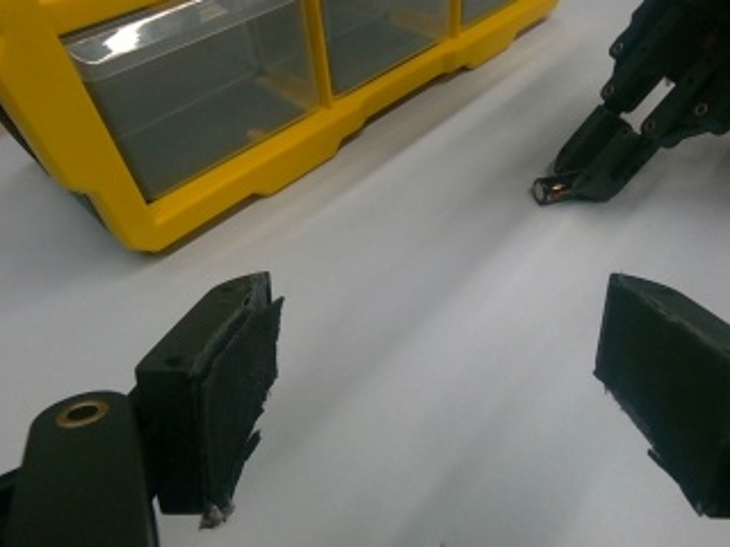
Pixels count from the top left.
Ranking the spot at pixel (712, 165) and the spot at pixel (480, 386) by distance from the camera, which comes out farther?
the spot at pixel (712, 165)
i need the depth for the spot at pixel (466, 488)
around 173 mm
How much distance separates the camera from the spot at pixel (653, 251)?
around 236 mm
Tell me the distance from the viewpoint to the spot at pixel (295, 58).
around 262 mm
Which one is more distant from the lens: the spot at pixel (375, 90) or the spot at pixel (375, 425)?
the spot at pixel (375, 90)
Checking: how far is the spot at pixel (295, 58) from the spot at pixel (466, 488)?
around 221 mm
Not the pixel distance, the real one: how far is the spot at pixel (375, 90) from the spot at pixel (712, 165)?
around 206 mm
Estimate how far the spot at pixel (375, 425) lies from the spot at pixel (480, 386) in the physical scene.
around 45 mm
